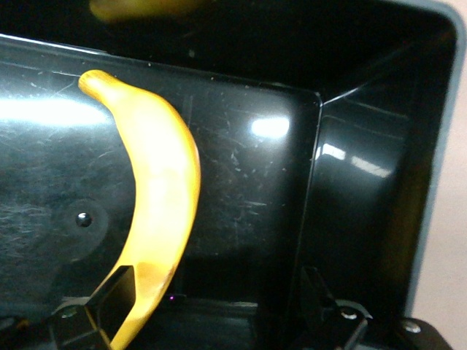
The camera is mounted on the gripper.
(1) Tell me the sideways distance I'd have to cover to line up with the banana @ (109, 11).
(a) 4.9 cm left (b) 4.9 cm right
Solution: a
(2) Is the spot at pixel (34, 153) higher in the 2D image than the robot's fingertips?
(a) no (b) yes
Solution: b
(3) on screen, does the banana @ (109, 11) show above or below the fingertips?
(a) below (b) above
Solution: b
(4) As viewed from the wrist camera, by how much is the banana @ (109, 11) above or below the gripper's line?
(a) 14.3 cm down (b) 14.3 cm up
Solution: b
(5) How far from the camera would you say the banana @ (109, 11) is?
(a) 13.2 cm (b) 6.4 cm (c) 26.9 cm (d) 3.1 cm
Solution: a
